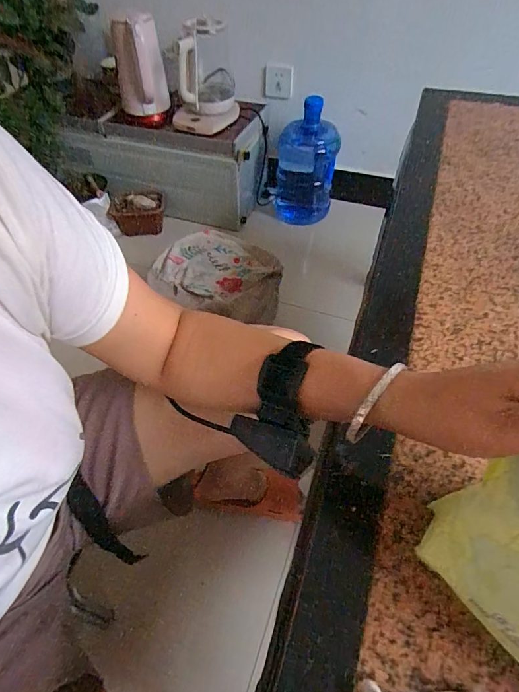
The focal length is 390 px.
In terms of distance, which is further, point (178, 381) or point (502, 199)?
point (502, 199)

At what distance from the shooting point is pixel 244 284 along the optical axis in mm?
938

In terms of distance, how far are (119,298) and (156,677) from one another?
2.348 feet

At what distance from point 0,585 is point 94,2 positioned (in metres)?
1.793

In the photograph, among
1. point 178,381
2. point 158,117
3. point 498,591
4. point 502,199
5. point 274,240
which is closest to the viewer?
point 498,591

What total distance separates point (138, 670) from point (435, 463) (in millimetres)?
668

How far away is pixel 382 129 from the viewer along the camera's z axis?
1.379 metres

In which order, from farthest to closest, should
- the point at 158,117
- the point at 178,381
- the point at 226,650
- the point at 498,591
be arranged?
the point at 158,117 → the point at 226,650 → the point at 178,381 → the point at 498,591

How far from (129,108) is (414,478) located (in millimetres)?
1373

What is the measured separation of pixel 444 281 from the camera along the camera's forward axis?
1.644 ft

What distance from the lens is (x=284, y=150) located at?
1427 millimetres

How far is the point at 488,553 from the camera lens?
0.773 feet

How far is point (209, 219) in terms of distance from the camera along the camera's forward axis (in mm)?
1491

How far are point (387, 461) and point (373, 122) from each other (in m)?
1.357

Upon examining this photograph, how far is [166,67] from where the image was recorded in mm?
1266

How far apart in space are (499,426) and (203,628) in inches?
28.53

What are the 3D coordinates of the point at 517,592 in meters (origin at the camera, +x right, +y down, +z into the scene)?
(0.144, 0.139, 0.220)

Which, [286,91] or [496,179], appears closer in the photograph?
[496,179]

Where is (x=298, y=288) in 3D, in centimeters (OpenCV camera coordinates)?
(14.2, -20.8, 148.7)

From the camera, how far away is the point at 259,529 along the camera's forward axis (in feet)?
2.488

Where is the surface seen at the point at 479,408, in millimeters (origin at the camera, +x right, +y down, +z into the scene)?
(117, 34, 215)

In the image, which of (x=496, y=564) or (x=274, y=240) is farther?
(x=274, y=240)

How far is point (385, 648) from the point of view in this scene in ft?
0.862
